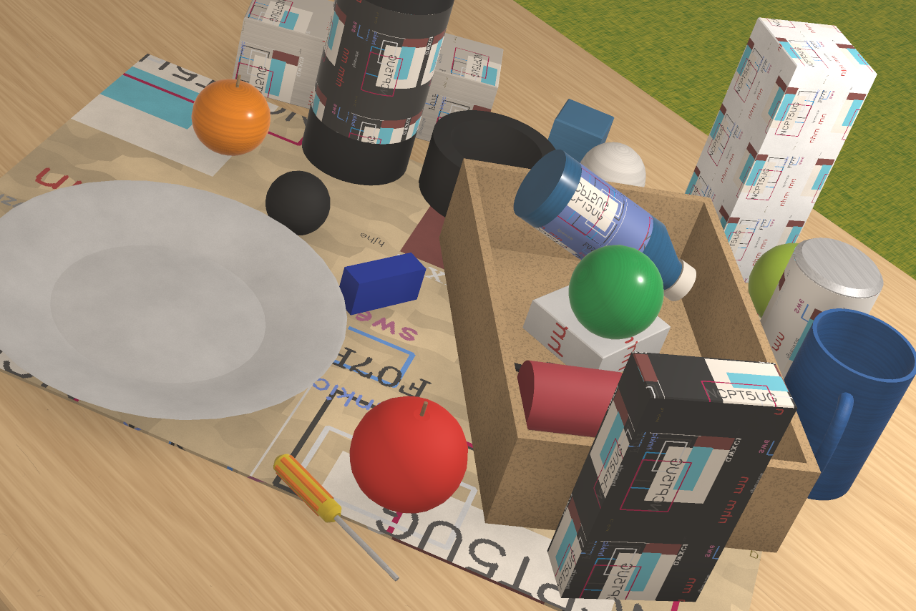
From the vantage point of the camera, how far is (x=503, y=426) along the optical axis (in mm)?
955

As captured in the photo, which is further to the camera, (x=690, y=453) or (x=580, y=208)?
(x=580, y=208)

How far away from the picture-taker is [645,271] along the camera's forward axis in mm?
1062

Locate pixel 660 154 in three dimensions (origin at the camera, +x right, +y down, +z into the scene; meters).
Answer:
(0.183, -0.137, 1.394)

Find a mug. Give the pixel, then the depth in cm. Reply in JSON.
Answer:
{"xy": [846, 395], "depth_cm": 100.5}

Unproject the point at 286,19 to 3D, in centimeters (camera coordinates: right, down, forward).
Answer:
(-14.1, -23.5, 126.9)

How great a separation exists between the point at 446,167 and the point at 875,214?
193.6cm

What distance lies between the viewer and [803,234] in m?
1.348

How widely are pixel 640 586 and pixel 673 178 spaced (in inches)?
20.44

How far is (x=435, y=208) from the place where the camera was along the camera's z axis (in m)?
1.225

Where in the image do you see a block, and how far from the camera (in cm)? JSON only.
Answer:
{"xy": [381, 282], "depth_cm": 109.1}

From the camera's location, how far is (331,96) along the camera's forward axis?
119.1 centimetres

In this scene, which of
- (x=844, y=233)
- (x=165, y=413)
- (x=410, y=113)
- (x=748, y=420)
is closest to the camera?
(x=748, y=420)

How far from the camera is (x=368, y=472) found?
3.022 feet

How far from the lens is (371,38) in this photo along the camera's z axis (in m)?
1.149

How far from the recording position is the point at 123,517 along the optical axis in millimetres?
898

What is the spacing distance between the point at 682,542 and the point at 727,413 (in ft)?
0.348

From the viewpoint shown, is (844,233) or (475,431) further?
(844,233)

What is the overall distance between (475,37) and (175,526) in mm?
717
